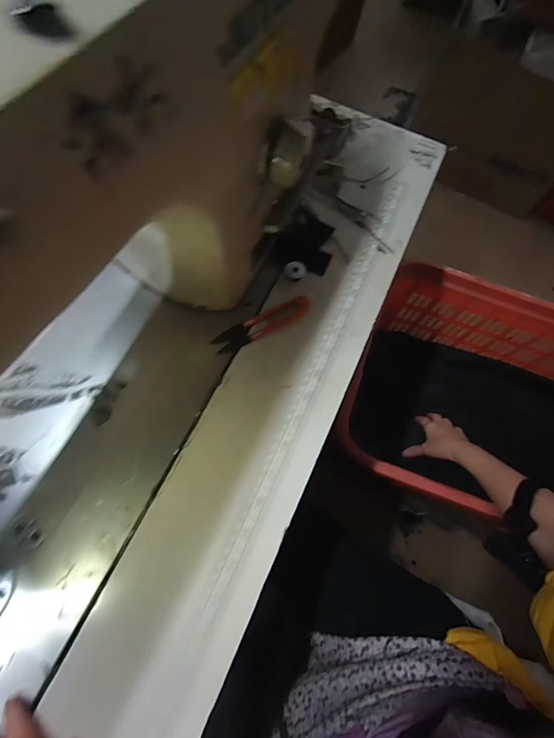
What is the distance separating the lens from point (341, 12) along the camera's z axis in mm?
1388

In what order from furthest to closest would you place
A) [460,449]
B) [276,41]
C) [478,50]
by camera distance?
[478,50]
[460,449]
[276,41]

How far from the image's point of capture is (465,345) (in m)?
0.820

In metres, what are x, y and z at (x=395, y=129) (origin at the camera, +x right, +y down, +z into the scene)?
(0.157, -0.317, 0.450)

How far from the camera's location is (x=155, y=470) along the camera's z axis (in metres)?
0.286

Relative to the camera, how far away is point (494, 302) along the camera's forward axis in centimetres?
69.2

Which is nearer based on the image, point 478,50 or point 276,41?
point 276,41

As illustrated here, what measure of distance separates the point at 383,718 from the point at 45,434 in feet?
1.346

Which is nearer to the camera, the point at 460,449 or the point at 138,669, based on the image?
the point at 138,669

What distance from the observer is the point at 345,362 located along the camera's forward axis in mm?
329

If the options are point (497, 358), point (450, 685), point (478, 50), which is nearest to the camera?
point (450, 685)

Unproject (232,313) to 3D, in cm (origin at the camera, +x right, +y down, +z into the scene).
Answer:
(-4.4, -5.5, 33.8)

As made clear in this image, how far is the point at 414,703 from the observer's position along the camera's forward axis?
1.081 ft

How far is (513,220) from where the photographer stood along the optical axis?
1325 mm

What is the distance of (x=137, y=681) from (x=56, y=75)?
33.7cm

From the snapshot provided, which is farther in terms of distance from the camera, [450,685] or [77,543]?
[450,685]

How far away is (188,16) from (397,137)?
0.395 meters

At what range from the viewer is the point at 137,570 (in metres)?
0.257

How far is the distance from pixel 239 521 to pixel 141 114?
265mm

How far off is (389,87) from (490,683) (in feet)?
6.790

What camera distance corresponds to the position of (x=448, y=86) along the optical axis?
4.030 feet

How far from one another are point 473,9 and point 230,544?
164.3 centimetres

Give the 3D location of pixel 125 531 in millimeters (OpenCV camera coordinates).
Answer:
(-119, 128, 267)
